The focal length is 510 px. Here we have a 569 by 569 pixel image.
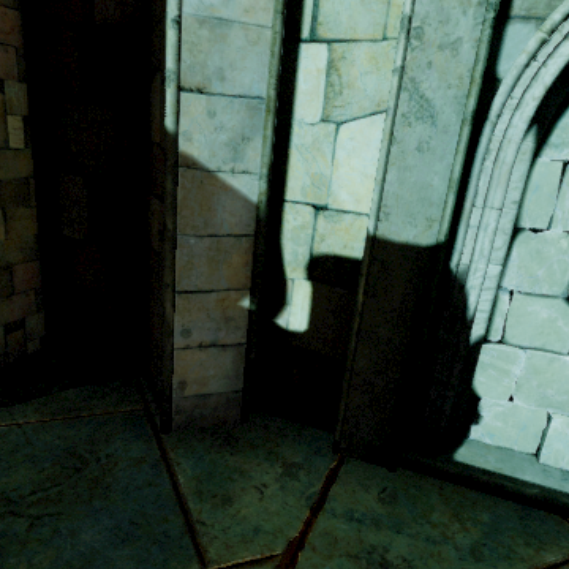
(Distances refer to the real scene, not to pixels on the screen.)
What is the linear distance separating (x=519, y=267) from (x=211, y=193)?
265 centimetres

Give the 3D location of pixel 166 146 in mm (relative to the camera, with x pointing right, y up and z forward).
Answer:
(-898, 1018, 3866)

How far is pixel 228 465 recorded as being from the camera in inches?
165

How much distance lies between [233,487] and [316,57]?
3.48 meters

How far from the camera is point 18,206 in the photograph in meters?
5.14

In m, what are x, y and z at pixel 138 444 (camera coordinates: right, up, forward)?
(-1.31, -1.44, 4.32)

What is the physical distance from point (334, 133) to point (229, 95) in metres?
0.89

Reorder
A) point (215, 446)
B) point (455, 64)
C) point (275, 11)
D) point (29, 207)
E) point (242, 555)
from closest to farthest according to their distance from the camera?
point (242, 555), point (455, 64), point (275, 11), point (215, 446), point (29, 207)

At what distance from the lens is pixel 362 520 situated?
3726 millimetres

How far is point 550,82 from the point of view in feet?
12.3

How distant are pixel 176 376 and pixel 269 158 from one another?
204cm

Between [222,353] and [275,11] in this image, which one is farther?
[222,353]

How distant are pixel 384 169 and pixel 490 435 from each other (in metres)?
2.72

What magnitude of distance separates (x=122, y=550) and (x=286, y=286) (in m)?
2.57

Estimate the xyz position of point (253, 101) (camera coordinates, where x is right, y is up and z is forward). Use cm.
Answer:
(-26, 139, 407)

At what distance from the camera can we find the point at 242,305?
4529 millimetres

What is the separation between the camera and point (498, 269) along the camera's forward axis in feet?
14.0

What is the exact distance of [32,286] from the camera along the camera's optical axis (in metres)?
5.46

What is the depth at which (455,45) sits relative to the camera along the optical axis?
357 cm

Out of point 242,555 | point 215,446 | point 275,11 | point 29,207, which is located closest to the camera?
point 242,555

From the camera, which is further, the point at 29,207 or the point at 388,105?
the point at 29,207

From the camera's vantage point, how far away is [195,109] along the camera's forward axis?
3.90m

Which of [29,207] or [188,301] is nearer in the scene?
[188,301]
